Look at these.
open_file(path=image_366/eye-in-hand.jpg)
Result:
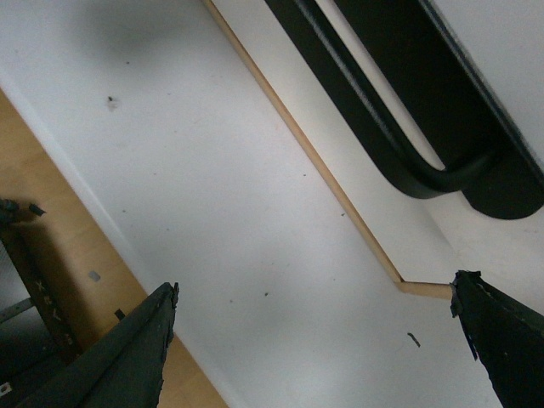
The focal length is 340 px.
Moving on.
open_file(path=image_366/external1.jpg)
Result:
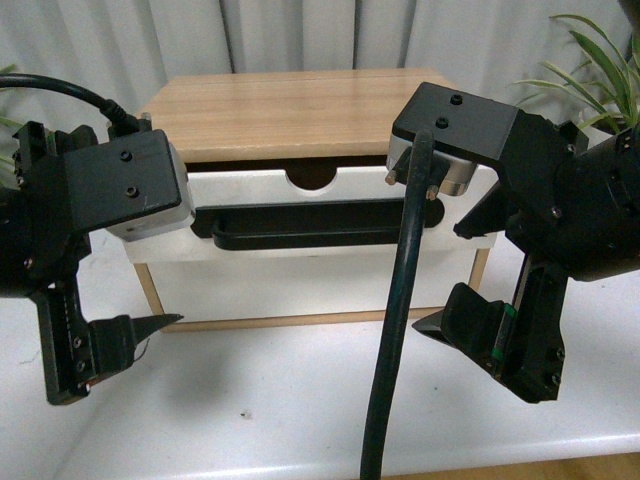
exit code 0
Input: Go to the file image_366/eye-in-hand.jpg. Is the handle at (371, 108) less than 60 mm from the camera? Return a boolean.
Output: False
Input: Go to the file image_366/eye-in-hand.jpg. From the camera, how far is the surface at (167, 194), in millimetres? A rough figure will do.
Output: 244 mm
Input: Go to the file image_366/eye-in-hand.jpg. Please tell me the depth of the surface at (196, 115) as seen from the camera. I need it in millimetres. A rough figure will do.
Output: 260 mm
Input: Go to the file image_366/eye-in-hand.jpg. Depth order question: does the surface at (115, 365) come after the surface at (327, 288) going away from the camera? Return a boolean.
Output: False
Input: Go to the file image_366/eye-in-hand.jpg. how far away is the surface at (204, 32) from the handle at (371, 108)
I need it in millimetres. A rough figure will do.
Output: 216 mm
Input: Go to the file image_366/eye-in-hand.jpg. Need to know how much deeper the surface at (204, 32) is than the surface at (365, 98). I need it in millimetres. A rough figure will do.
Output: 164 mm
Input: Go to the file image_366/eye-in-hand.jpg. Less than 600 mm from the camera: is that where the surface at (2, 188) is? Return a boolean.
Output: False
